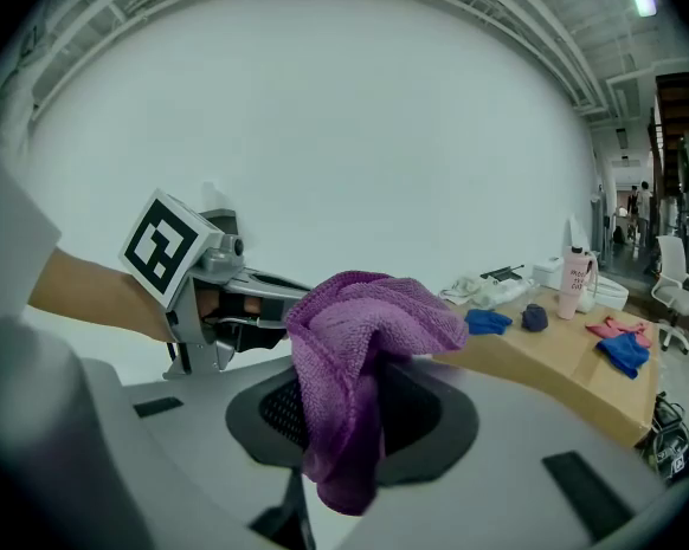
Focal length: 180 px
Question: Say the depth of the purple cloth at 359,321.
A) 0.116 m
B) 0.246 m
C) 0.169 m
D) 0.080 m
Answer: D) 0.080 m

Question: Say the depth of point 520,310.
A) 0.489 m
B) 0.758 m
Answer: A) 0.489 m

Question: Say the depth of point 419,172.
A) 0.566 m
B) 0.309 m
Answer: A) 0.566 m

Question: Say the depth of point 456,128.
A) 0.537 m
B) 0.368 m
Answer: A) 0.537 m

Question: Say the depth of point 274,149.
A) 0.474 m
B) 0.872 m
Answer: A) 0.474 m

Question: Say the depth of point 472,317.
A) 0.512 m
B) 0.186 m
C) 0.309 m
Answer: A) 0.512 m

